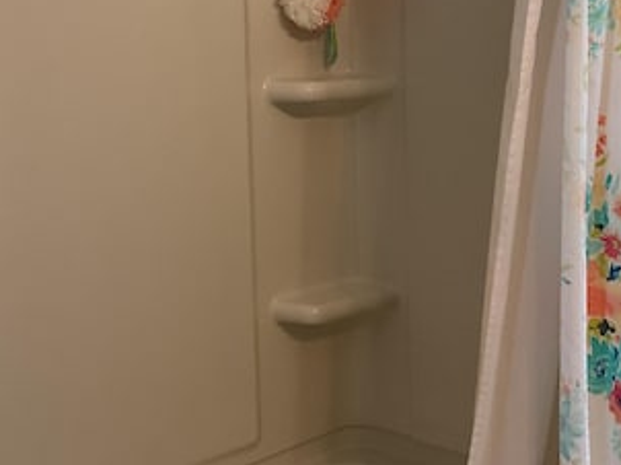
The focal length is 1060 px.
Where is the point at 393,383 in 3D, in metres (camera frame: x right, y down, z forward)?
(0.18, 0.33, 2.36)

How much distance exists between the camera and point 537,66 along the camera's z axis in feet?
4.93

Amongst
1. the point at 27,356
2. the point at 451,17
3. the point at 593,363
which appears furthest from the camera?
the point at 451,17

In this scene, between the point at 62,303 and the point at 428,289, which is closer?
the point at 62,303

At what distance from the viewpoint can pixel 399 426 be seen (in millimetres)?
2358

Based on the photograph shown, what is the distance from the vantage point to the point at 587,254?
1.48 meters

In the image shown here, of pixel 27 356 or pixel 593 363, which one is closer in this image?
pixel 593 363

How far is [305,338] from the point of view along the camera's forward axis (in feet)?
7.52

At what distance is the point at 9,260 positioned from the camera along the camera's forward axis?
1.76 meters

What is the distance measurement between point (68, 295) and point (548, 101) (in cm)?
89

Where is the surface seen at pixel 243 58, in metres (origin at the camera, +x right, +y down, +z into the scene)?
(-0.13, -0.35, 2.08)

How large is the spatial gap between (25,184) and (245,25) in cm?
58

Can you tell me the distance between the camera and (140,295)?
6.44 ft

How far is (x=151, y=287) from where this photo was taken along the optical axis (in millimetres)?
1977

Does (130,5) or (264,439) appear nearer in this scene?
(130,5)

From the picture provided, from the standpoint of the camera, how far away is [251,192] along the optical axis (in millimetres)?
2145

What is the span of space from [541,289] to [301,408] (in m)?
0.90

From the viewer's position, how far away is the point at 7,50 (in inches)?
67.1

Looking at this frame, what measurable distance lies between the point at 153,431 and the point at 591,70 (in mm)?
1063

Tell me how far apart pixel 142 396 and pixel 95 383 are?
11cm

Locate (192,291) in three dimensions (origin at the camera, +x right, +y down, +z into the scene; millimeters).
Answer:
(-229, 112, 2051)

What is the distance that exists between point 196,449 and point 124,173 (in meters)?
0.57

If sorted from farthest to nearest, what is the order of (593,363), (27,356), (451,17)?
(451,17) > (27,356) > (593,363)
